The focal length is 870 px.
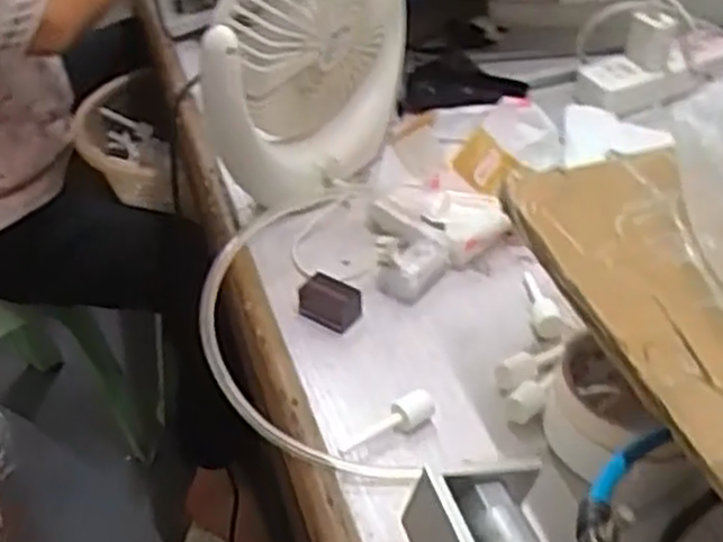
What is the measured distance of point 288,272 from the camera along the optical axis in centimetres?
64.7

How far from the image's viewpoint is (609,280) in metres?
0.408

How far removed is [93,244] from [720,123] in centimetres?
84.7

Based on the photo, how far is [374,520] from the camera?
1.550 feet

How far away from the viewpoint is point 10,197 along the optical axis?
3.181ft

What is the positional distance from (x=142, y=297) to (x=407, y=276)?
0.581 m

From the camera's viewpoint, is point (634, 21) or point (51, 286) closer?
point (634, 21)

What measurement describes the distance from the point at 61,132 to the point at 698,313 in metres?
0.831

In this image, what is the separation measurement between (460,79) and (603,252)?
0.423 meters

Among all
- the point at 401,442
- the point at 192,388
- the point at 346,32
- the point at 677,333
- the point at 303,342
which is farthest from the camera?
the point at 192,388

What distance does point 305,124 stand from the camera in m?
0.678

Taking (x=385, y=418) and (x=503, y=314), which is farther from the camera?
(x=503, y=314)

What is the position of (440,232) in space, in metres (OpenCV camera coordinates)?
(0.056, -0.028, 0.616)

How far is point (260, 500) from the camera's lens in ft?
3.749

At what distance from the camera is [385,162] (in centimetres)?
70.0

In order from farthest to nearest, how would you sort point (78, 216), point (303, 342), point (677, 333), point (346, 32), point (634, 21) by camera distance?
point (78, 216), point (634, 21), point (346, 32), point (303, 342), point (677, 333)

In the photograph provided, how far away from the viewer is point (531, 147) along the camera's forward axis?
66.0 centimetres

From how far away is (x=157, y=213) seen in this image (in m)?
1.088

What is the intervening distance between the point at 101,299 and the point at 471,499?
809 millimetres

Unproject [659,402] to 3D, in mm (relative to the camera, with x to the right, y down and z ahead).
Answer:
(120, 53, 349)

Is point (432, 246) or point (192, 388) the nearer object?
point (432, 246)

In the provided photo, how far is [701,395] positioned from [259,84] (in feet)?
1.260

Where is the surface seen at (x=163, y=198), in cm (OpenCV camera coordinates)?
(-24.9, -9.1, 108.9)
